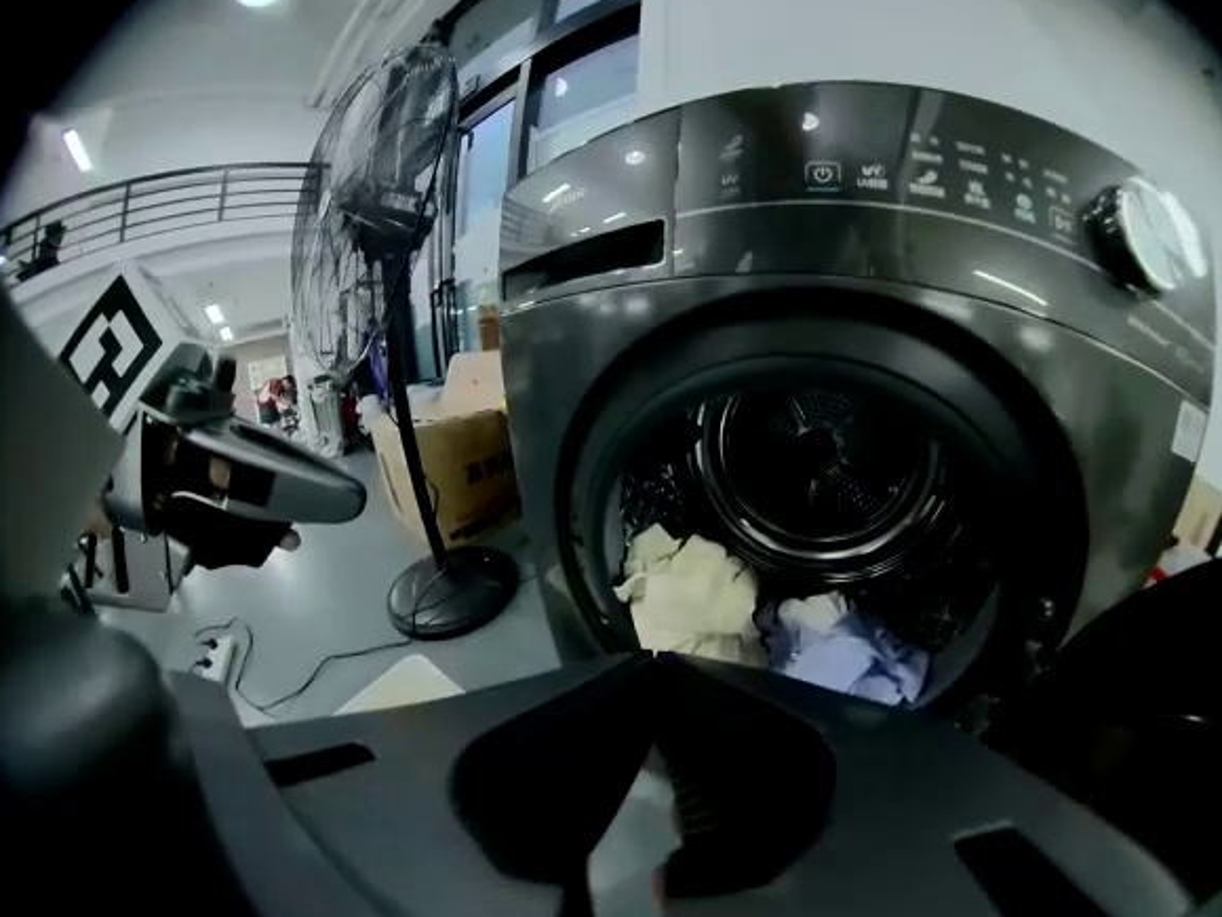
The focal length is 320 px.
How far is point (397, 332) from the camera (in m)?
0.574
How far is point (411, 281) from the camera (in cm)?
195.2
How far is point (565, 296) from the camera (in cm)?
21.6
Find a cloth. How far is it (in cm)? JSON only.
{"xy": [690, 597], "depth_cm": 31.2}
